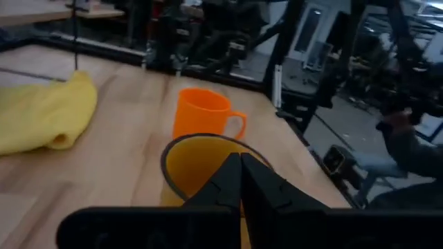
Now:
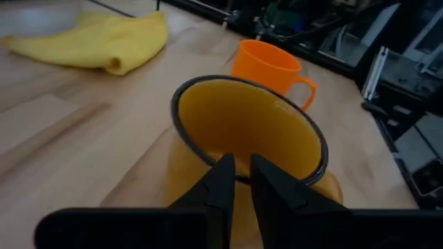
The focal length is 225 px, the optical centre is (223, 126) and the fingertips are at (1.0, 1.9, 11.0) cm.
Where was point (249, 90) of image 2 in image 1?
[209, 142]
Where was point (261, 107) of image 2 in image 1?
[221, 152]
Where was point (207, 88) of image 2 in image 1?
[180, 149]
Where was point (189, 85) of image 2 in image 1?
[168, 150]
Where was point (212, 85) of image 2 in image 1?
[183, 145]
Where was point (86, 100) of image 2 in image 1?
[42, 186]
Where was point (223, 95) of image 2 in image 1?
[190, 151]
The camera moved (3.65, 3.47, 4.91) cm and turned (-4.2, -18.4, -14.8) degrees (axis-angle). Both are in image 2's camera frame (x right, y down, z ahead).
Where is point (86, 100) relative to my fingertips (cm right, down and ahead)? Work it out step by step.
Same point in image 1: (42, 186)
Lens distortion: small
With the camera's turn undone = (42, 186) rotated by (4.2, 18.4, 14.8) degrees = (135, 129)
Parallax in x = 135 - 86 = 49 px
Pixels from centre = 135 - 223 = -88 px
Depth = (focal length * move right - pixels from centre * move ahead) / parallax = (225 * 3.65 - (-88) * 4.91) / 49 = (821.25 - (-432.08)) / 49 = 1253.33 / 49 = 25.6 cm
Right of the camera: about -15.8 cm
Down from the camera: about -3.0 cm
Offset = (right, down, depth) - fingertips = (-15.8, -3.0, 25.6) - (1.0, 1.9, 11.0) = (-16.8, -4.9, 14.6) cm
Between the fingers? no
